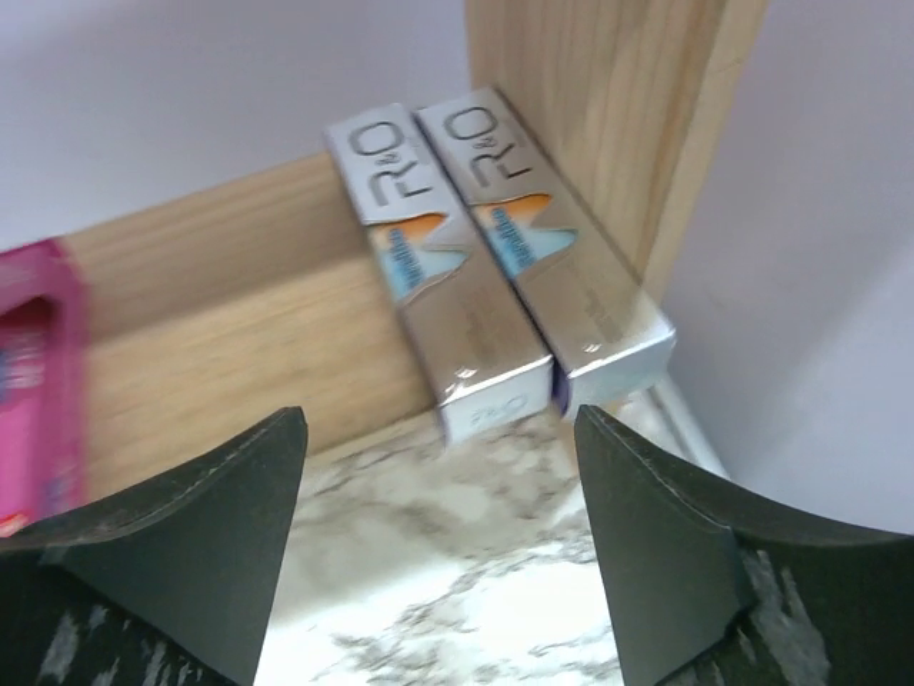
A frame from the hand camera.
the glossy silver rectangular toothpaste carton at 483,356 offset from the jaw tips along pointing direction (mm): 60
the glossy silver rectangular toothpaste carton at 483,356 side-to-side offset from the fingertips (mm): 15 right
